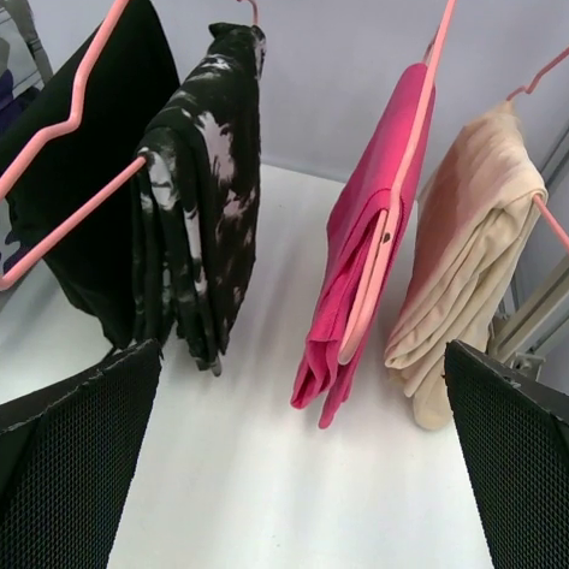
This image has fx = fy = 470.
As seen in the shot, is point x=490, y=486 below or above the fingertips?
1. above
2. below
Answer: 2
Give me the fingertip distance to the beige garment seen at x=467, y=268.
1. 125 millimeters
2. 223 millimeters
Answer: 2
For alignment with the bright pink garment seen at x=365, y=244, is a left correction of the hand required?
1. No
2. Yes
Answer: 1
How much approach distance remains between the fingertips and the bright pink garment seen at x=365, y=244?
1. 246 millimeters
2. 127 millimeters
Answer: 2
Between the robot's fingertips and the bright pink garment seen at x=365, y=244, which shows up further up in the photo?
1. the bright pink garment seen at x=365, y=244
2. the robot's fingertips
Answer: 1
